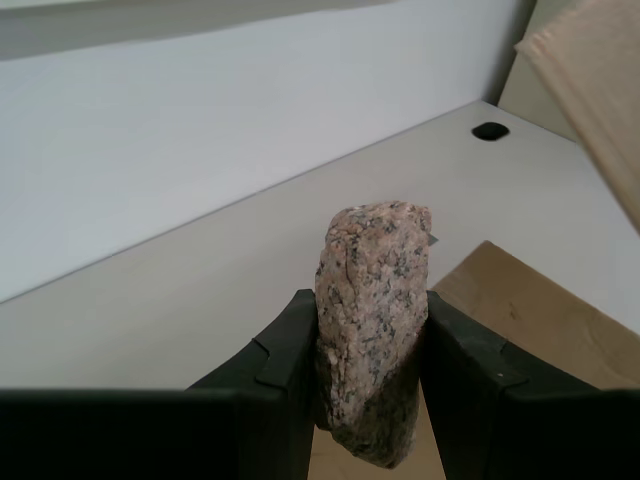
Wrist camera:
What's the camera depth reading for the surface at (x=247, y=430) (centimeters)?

4

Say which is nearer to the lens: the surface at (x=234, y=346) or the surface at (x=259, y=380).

surface at (x=259, y=380)

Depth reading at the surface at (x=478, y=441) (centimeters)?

7

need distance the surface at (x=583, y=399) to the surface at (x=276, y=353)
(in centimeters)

5

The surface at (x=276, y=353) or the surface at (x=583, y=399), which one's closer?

surface at (x=583, y=399)

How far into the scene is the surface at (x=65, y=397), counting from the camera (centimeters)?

4

